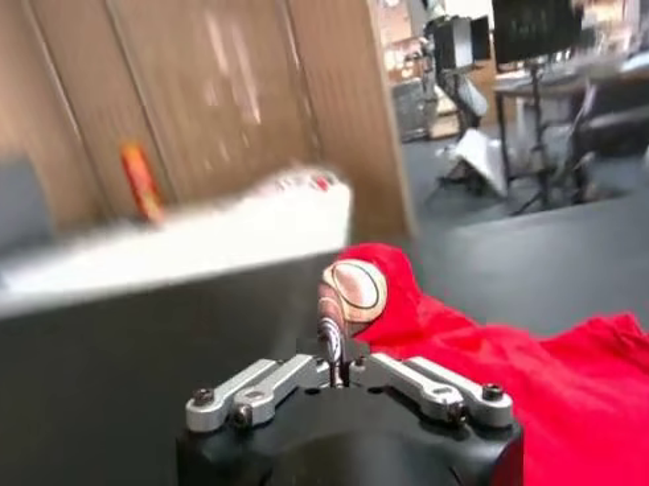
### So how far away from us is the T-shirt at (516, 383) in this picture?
25.5 cm or so.

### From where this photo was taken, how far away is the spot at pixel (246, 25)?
I'd say 127.3 cm.

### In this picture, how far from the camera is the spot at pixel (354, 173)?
The camera is 122.5 cm from the spot at pixel (354, 173).

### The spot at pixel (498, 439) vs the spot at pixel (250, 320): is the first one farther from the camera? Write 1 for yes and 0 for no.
0

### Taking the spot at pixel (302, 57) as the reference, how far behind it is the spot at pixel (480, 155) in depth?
188.1 cm, approximately.

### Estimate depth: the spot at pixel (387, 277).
Approximately 26.1 cm.

